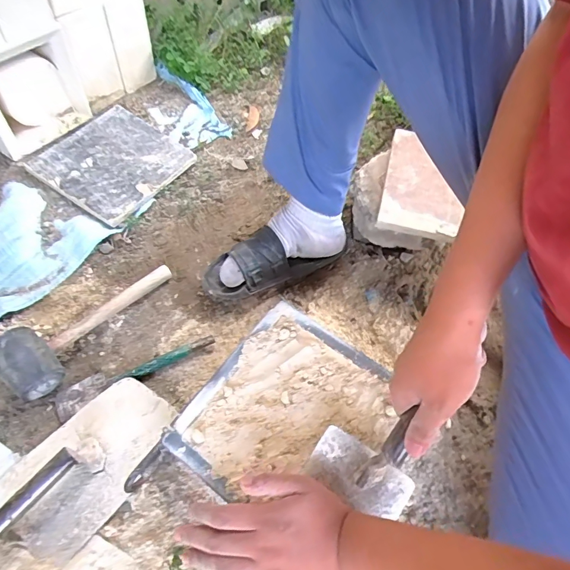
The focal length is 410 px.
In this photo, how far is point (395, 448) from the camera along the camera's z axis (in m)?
0.393

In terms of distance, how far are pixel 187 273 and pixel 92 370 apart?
0.226m

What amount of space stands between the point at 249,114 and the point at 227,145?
0.128m

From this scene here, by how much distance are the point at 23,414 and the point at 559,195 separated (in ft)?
2.248

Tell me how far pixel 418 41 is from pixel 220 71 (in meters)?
0.748

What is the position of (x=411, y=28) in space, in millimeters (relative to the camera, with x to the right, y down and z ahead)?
(140, -283, 451)

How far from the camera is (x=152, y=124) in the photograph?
918 mm

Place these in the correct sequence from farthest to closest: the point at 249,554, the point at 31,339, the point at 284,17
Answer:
1. the point at 284,17
2. the point at 31,339
3. the point at 249,554

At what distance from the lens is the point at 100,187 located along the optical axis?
79.6 centimetres

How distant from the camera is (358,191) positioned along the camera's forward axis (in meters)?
0.747

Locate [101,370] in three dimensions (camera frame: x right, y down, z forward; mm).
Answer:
(-287, 133, 638)

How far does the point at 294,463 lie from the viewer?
0.462 m

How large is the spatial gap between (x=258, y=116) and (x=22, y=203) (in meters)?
0.560

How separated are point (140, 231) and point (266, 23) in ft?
2.899

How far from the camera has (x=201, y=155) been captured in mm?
909

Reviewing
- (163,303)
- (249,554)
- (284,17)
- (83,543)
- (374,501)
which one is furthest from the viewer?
(284,17)

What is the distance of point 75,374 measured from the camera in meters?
0.632

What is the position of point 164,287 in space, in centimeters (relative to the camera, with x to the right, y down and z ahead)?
(-21.3, 0.5, 72.5)

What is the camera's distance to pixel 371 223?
0.709 metres

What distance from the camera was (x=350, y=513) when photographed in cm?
40.2

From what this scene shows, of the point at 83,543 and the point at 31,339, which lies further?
the point at 31,339

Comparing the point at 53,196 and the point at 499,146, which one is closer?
the point at 499,146

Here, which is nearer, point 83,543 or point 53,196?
point 83,543
